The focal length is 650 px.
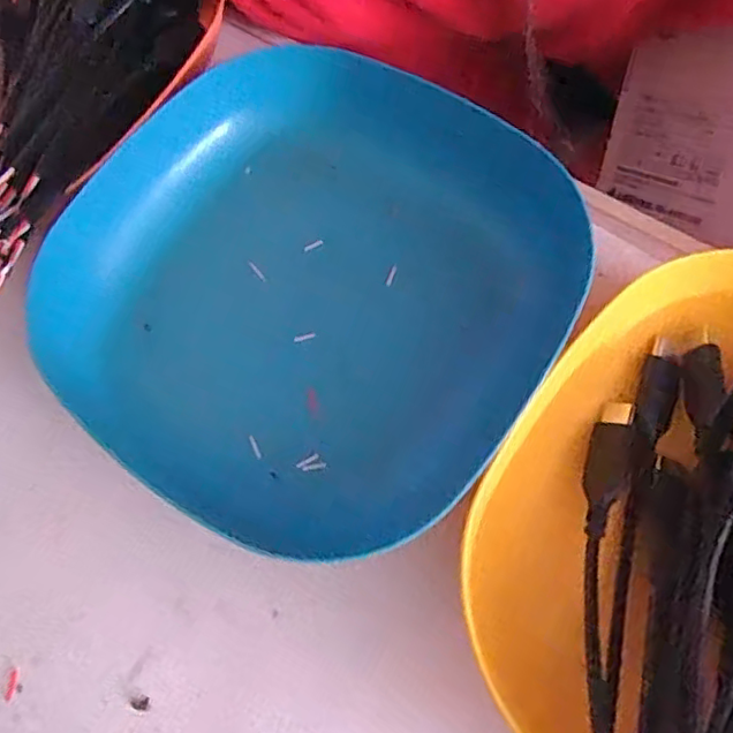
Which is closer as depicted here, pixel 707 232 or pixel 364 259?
pixel 364 259

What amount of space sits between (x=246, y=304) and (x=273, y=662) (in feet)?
0.332

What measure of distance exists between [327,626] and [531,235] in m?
0.119

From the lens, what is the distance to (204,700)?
0.566 ft

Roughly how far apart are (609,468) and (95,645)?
5.64 inches

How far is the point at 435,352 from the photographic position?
7.66 inches

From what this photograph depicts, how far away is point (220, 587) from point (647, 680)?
0.336ft

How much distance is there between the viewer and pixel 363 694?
174mm

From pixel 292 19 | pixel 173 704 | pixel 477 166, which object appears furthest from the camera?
pixel 292 19

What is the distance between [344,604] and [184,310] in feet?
0.317

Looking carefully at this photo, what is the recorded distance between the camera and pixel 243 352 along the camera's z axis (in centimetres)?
20.4

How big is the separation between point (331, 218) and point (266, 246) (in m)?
0.023

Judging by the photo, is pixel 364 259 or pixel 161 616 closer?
pixel 161 616

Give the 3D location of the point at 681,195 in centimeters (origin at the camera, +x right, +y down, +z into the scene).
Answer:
(11.3, -6.3, 24.4)

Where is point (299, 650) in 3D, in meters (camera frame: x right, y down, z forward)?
(-0.018, 0.072, 0.176)

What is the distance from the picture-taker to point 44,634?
0.177 meters

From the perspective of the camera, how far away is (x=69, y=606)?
17.9 cm

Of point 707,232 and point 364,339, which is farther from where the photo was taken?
point 707,232

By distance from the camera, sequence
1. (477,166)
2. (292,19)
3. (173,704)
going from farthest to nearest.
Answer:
(292,19)
(477,166)
(173,704)

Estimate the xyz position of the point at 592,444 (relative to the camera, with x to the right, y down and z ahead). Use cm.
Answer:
(6.0, 2.0, 18.8)

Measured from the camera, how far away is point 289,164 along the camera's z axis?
210mm

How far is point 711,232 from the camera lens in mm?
231

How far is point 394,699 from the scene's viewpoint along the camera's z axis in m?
0.173
